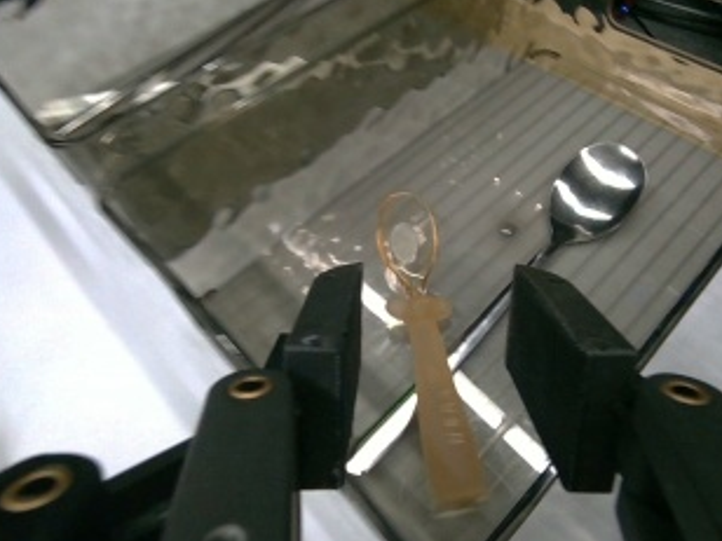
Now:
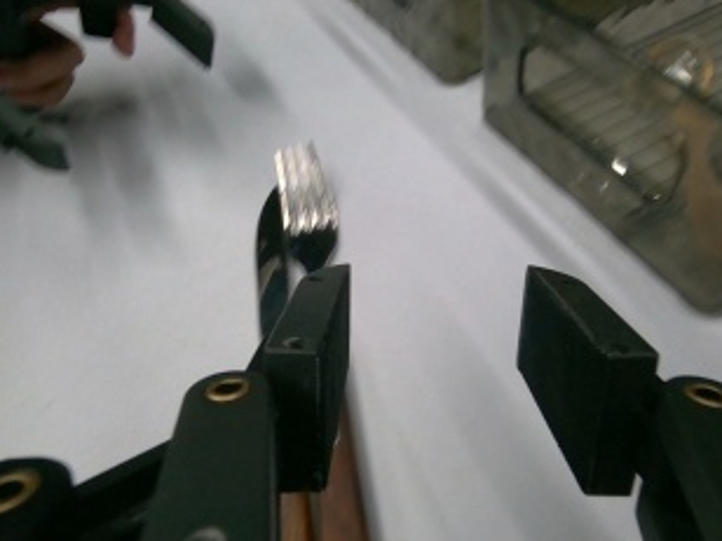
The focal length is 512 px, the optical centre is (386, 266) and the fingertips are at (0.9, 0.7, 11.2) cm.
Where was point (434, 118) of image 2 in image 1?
[139, 312]
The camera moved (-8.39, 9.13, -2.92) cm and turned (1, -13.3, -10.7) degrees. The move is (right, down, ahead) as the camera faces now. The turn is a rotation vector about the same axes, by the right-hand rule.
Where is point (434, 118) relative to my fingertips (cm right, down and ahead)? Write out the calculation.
Same point in image 1: (139, 312)
Lens distortion: small
Corrected for the turn = (139, 312) rotated by (-1, 13.3, 10.7) degrees = (268, 285)
Parallax in y = 285 − 118 = 167 px
Pixels from centre = 285 − 266 = 19 px
Depth = (focal length × move down − pixels from centre × move ahead) / parallax = (512 × 9.13 − 19 × (-2.92)) / 167 = (4674.56 − (-55.48)) / 167 = 4730.04 / 167 = 28.3 cm
Right of the camera = (x − centre x) × depth / focal length = (434 − 386) × 28.3 / 512 = 2.7 cm
Down from the camera = (y − centre y) × depth / focal length = (118 − 266) × 28.3 / 512 = -8.2 cm
From the fingertips = (right, down, depth) − fingertips = (2.7, -8.2, 28.3) − (0.9, 0.7, 11.2) = (1.8, -8.9, 17.1) cm
Would closing now pinch that exact spot? no
